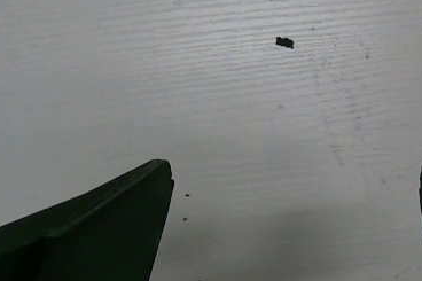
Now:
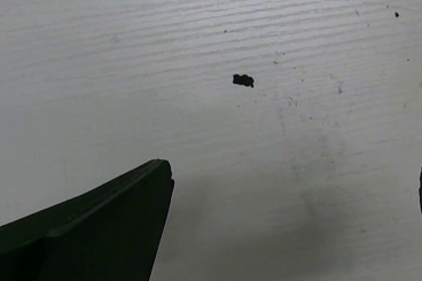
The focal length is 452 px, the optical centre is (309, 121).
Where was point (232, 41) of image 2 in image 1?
[276, 9]
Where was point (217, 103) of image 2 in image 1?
[261, 61]
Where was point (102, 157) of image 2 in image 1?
[161, 102]
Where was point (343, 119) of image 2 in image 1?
[369, 81]
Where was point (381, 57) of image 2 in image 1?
[403, 30]
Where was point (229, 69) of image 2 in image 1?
[273, 32]
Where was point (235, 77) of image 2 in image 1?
[278, 39]
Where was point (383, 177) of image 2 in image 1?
[403, 134]
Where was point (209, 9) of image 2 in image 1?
out of view
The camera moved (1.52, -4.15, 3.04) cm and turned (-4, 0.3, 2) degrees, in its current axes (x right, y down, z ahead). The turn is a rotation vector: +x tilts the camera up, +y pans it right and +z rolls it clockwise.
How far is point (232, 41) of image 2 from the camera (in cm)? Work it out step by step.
In image 1: (276, 9)
Lens distortion: small
With the camera's turn undone = (276, 9) rotated by (4, -0.3, -2) degrees = (268, -24)
Parallax in y = -24 − 41 = -65 px
Pixels from centre = -24 − 121 = -145 px
Depth = (focal length × move down − pixels from centre × move ahead) ÷ parallax = (452 × (-4.15) − (-145) × 3.04) ÷ (-65) = (-1875.8 − (-440.8)) ÷ (-65) = -1435 ÷ (-65) = 22.1 cm
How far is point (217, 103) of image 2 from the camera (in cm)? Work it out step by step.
In image 1: (261, 61)
Lens distortion: small
With the camera's turn undone = (261, 61) rotated by (4, -0.3, -2) degrees = (255, 30)
Parallax in y = 30 − 103 = -73 px
Pixels from centre = 30 − 121 = -91 px
Depth = (focal length × move down − pixels from centre × move ahead) ÷ parallax = (452 × (-4.15) − (-91) × 3.04) ÷ (-73) = (-1875.8 − (-276.64)) ÷ (-73) = -1599.16 ÷ (-73) = 21.9 cm
